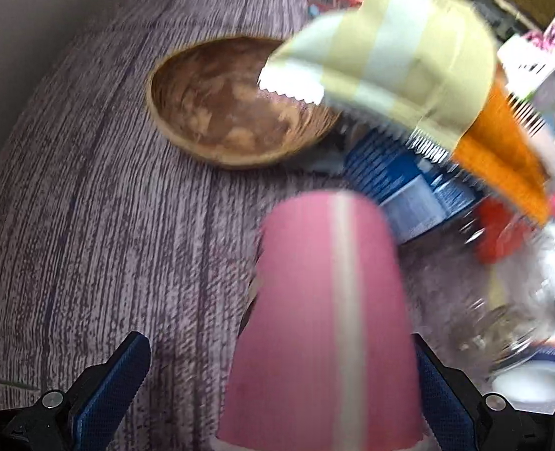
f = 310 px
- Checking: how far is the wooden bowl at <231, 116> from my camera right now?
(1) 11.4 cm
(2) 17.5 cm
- 2
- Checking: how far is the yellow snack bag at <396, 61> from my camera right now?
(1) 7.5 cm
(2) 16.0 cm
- 1
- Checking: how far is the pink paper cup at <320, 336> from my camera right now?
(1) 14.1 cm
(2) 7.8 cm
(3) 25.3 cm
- 2
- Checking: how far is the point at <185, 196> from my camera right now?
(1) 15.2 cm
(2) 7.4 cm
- 1
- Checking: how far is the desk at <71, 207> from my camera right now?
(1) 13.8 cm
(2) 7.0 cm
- 1
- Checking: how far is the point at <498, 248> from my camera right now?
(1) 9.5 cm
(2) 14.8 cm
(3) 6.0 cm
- 2
